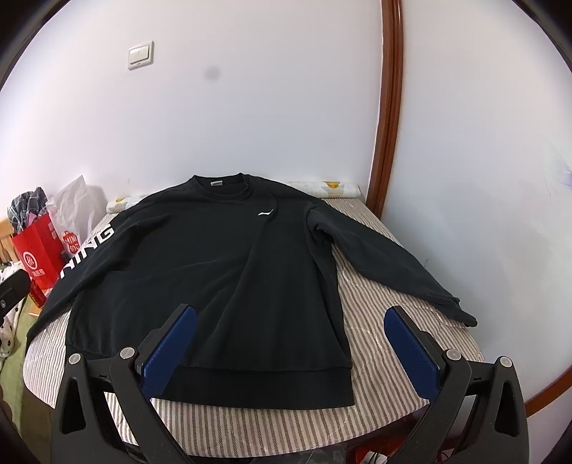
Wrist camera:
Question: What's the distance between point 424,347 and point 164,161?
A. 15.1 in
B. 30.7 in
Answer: B

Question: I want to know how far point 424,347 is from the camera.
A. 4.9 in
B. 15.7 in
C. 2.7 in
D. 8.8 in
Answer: C

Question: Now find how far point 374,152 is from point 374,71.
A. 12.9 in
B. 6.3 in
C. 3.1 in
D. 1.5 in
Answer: A

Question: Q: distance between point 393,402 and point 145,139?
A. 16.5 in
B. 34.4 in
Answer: B

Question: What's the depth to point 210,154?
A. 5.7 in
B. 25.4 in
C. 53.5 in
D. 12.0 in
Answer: B

